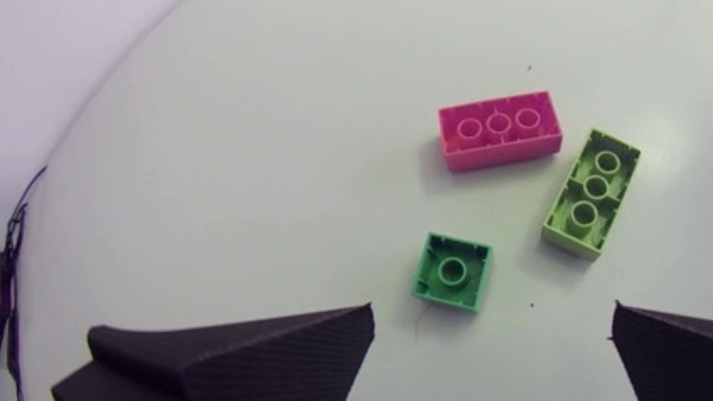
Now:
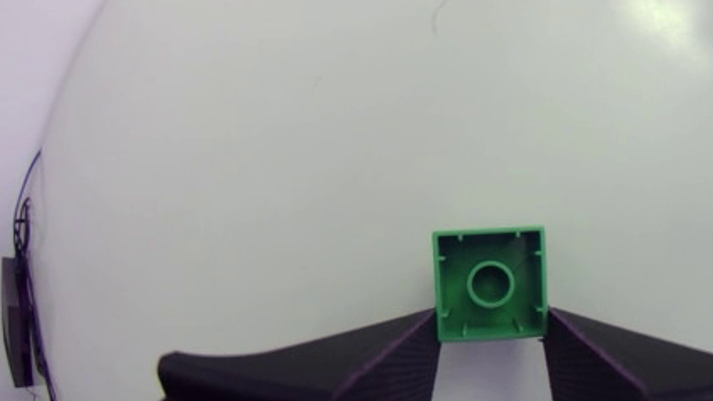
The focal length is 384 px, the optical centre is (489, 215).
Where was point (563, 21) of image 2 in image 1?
[525, 354]
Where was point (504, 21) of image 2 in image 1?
[475, 342]
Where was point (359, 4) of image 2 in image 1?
[354, 270]
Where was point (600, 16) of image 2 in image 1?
[559, 353]
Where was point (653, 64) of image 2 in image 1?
out of view
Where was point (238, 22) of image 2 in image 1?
[243, 216]
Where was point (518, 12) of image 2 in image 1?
[489, 336]
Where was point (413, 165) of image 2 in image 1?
out of view
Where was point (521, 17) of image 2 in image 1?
[490, 342]
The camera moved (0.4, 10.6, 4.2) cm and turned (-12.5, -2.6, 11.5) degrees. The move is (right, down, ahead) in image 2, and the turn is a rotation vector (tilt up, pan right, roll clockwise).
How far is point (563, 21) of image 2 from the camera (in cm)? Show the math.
Match in image 1: (525, 354)
Lens distortion: too large to triangulate
Depth ≈ 14.8 cm
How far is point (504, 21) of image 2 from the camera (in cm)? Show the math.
Match in image 1: (475, 342)
Lens distortion: too large to triangulate
Depth ≈ 15.1 cm
